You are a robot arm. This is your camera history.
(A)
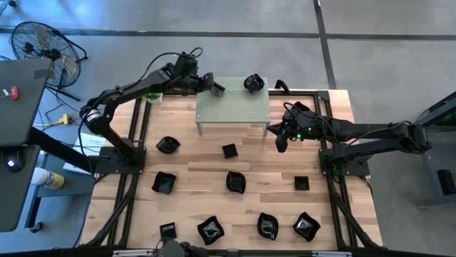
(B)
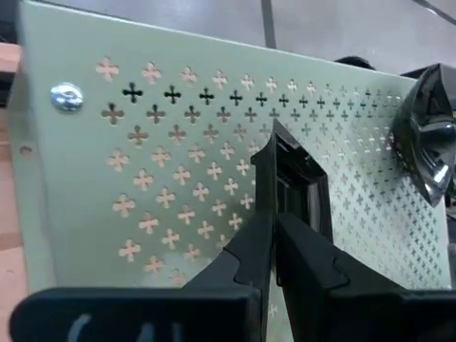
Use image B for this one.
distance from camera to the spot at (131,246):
10.4 cm
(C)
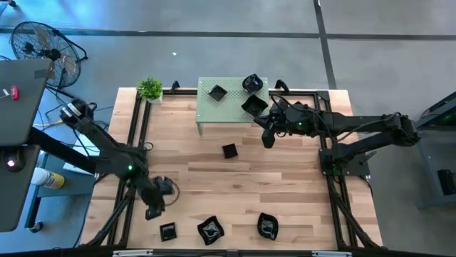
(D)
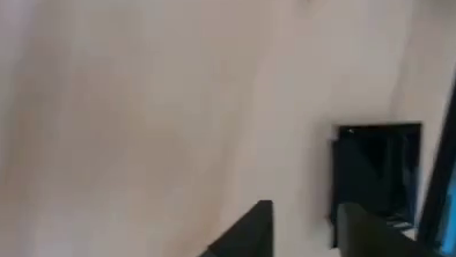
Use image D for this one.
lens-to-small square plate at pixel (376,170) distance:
19.6 cm
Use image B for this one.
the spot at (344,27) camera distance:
151.1 cm
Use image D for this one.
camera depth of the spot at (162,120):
15.8 cm
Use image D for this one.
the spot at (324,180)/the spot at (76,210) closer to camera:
the spot at (76,210)
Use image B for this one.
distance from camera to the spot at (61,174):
9.3 cm
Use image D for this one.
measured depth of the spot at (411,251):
6.8 cm
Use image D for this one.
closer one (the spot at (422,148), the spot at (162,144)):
the spot at (162,144)
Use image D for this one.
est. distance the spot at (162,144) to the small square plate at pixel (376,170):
11.5 cm
